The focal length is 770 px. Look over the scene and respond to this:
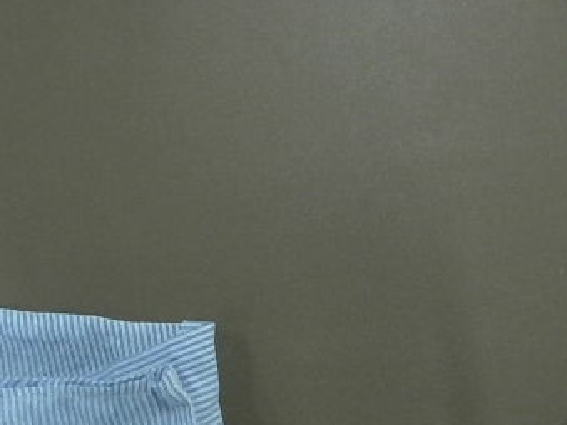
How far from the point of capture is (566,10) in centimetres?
32.9

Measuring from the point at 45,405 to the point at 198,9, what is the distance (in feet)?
0.572

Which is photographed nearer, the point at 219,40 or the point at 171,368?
the point at 171,368

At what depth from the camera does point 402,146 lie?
0.317 metres

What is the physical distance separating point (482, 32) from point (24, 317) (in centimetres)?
22.0

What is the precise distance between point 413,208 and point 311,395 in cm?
8.3

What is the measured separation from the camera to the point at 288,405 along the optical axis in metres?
0.296

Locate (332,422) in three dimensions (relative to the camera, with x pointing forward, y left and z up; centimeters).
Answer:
(29.5, -1.8, -7.9)

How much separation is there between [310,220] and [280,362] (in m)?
0.057

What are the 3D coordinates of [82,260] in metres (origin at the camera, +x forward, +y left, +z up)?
(0.308, 0.081, -0.019)

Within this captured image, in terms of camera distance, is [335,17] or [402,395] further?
[335,17]

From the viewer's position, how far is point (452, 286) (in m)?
0.305

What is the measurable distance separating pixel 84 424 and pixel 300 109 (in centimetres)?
15.0

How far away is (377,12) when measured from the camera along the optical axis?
1.079 feet

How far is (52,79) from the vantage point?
0.323 metres

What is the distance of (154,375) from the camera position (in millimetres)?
289

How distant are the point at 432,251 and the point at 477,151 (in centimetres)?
4.5

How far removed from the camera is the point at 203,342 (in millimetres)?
293

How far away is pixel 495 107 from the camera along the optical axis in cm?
32.0

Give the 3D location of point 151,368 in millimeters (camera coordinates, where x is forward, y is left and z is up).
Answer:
(291, 50, -59)

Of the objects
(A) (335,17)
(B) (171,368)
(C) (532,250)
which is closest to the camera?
(B) (171,368)

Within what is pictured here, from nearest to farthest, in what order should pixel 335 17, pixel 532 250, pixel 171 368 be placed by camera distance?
pixel 171 368
pixel 532 250
pixel 335 17

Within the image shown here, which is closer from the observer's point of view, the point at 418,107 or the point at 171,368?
the point at 171,368
